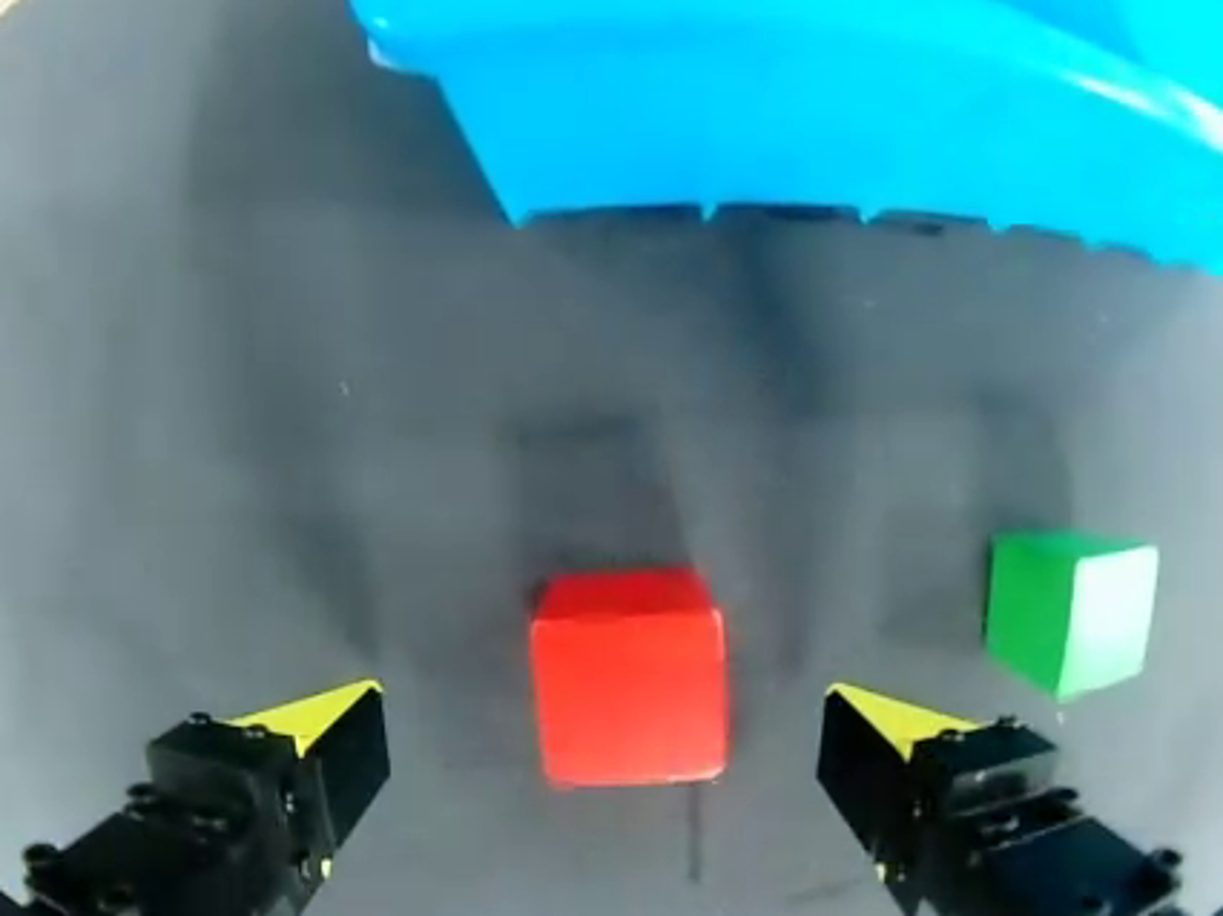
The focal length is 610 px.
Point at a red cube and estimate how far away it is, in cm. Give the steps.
Position in the image: (627, 644)
Opposite edges: (535, 677), (724, 677)
Size in pixels = 724 − 535 = 189 px
Actual size ≈ 2.9 cm
Distance = focal length × actual size / size in pixels = 610 × 2.9 / 189 = 9.4 cm
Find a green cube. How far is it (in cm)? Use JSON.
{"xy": [1069, 618], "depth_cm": 8.7}
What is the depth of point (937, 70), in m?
0.05
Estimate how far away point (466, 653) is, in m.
0.12
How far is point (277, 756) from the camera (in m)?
0.07
